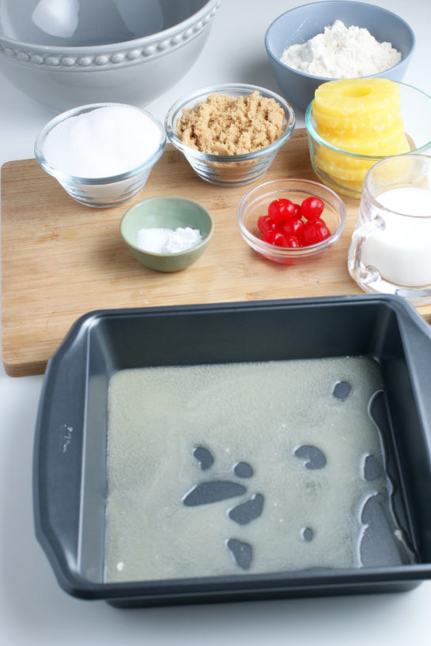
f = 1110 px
Question: Taking 50 cm as the threshold, is the glass bowl of granulated sugar near (x=101, y=151) beyond it from the camera?
A: Yes
B: No
Answer: A

Question: What's the straight distance from the spot at (x=99, y=338) over to the green ceramic bowl near (x=166, y=220)?
A: 27.8 cm
B: 8.1 cm
C: 15.0 cm
Answer: C

Question: How far from the camera would you say the small glass bowl near (x=229, y=162) is?
A: 96.7 cm
B: 56.0 cm
Answer: A

Question: Depth estimate for the green ceramic bowl near (x=166, y=220), please.
A: 95.7 cm
B: 176.6 cm
Answer: A

